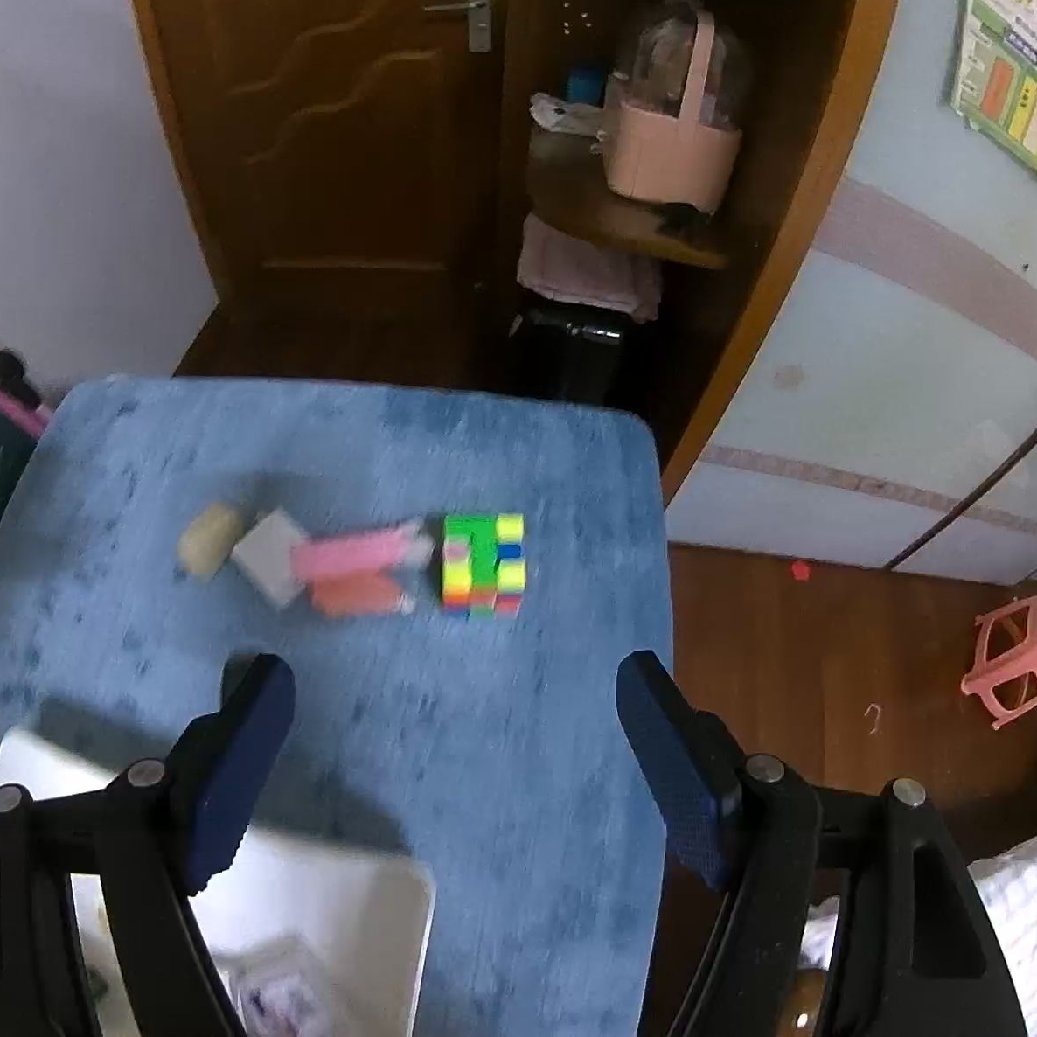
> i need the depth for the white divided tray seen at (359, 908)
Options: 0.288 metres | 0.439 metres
0.288 metres
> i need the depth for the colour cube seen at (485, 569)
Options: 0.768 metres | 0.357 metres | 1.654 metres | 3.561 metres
0.357 metres
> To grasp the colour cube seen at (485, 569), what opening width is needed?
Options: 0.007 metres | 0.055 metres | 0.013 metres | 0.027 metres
0.055 metres
